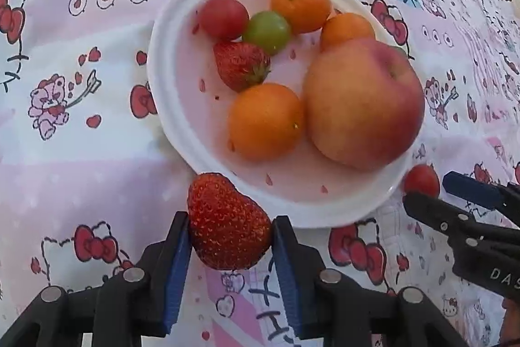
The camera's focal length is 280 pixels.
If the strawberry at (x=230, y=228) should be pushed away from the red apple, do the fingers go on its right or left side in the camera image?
right
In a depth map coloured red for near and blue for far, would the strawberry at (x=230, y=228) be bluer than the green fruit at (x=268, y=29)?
no
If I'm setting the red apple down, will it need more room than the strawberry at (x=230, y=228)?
yes
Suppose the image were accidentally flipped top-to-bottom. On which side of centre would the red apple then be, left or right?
right
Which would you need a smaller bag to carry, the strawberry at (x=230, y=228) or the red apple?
the strawberry
